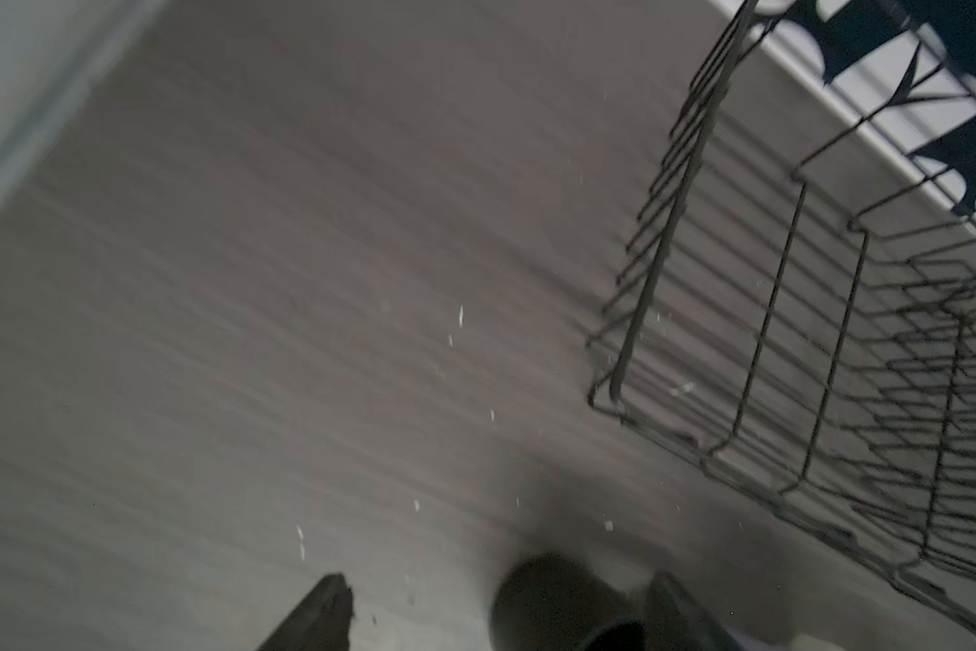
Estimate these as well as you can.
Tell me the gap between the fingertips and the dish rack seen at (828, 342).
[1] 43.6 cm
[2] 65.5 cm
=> 1
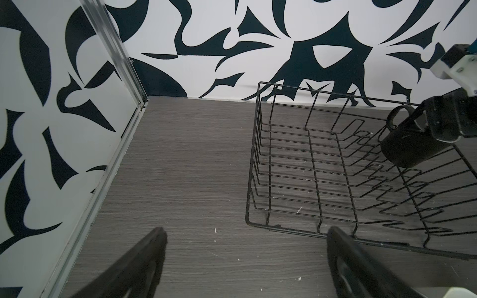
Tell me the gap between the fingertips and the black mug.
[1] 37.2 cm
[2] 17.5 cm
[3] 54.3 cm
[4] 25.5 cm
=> 1
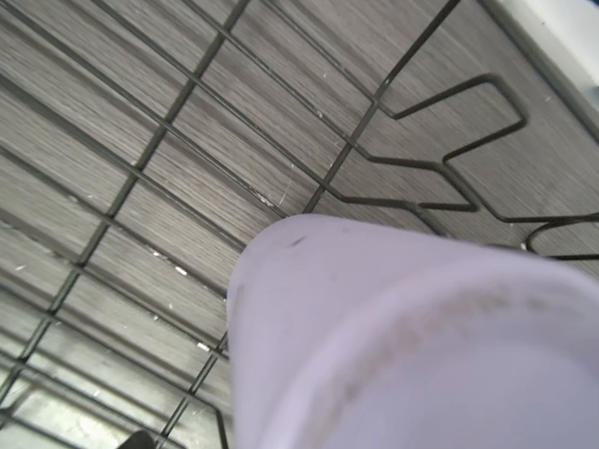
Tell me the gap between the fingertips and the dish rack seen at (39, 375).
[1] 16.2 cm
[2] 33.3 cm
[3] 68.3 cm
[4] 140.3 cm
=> 1
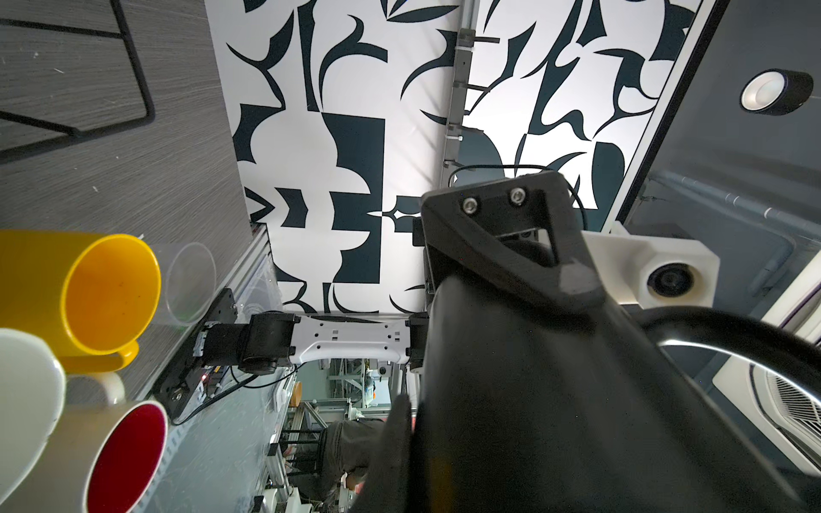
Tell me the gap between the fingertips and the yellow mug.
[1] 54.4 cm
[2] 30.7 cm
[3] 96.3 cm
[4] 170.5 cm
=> 2
